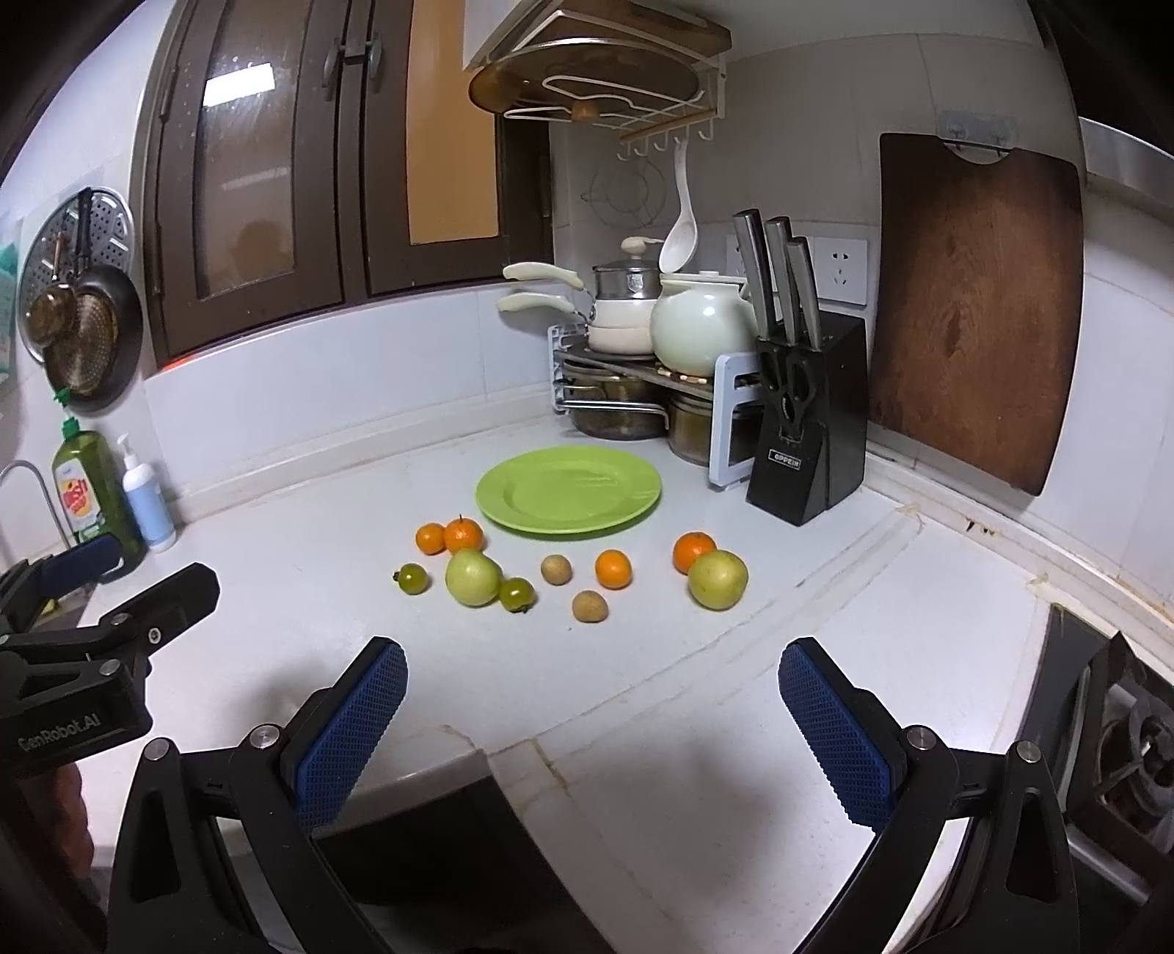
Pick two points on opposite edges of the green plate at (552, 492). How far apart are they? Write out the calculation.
Real span ≈ 21.8 cm
Edge pixels: (475, 493), (661, 487)
Span in the image = √((661 - 475)² + (493 - 487)²) = 186 px
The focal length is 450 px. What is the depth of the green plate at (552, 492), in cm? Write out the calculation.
Distance = focal length × real span / span in the image = 450 × 21.8 / 186 = 52.7 cm
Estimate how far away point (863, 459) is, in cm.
50.9
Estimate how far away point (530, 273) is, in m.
0.637
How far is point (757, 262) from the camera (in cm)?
36.5
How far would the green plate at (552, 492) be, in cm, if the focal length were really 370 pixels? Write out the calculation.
Distance = focal length × real span / span in the image = 370 × 21.8 / 186 = 43.4 cm
